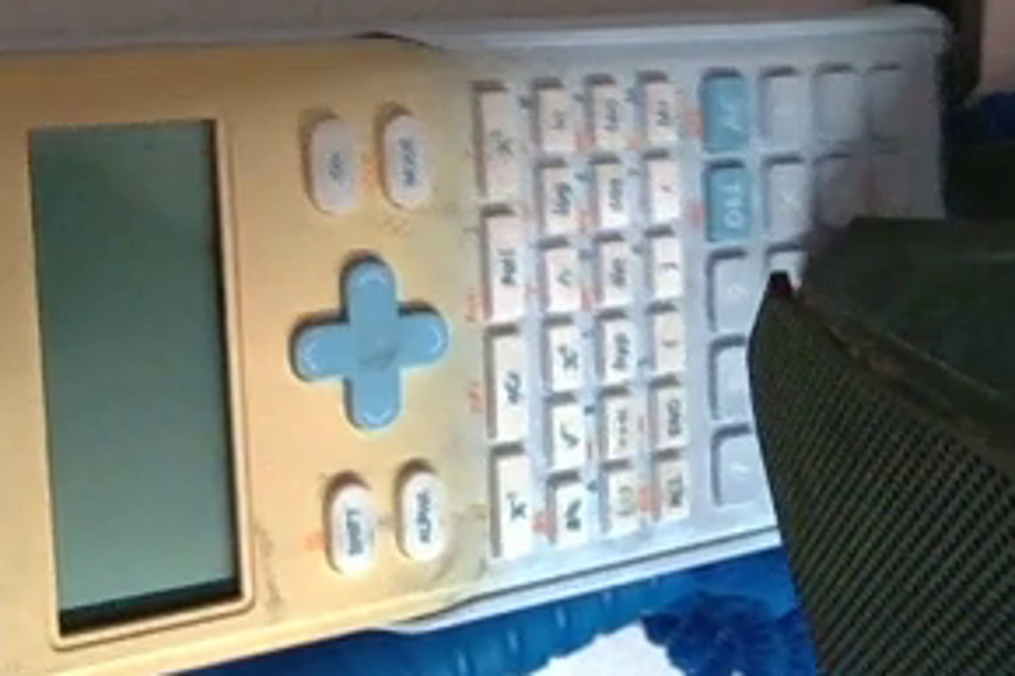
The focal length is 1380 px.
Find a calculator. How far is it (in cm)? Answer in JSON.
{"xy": [127, 362], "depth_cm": 16.3}
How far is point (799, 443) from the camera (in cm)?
13.2
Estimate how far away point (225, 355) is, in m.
0.167
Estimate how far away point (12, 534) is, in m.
0.159
